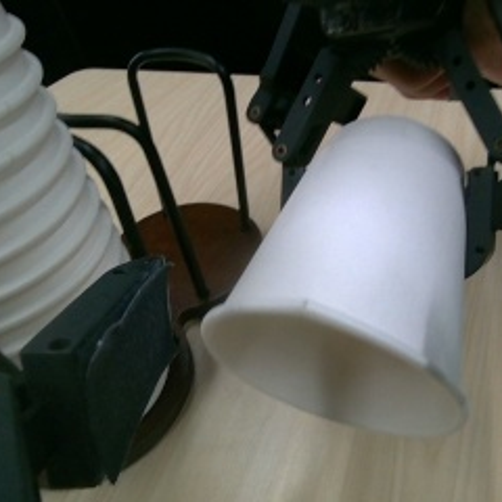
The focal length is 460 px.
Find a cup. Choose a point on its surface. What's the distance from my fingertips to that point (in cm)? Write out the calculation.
Where the fingertips would meet: pixel (336, 281), depth: about 11.4 cm
Cup: pixel (321, 312), depth: about 10.3 cm
Forward = object depth - fingertip depth = 10.3 - 11.4 = -1.1 cm
Right of the fingertips: about -0.4 cm
Down from the fingertips: about 0.6 cm
Straight-line distance = sqrt(forward^2 + right^2 + down^2) = sqrt((-1.1)^2 + (-0.4)^2 + 0.6^2) = 1.3 cm
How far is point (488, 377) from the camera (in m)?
0.238
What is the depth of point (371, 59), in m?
0.178
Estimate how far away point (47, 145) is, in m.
0.144
